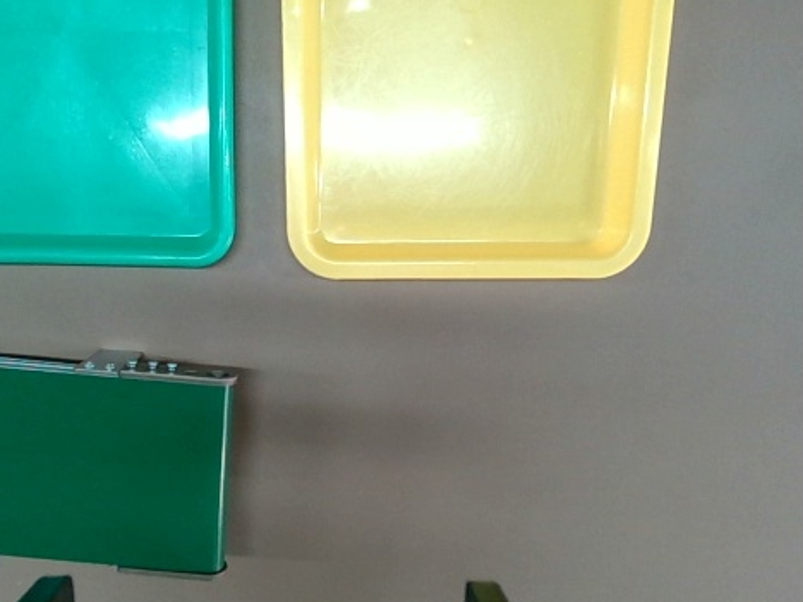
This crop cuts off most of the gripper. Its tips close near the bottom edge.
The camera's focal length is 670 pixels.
lateral correction for the yellow tray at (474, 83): right
the yellow tray forward distance from tips along the gripper's pointing direction: 346 mm
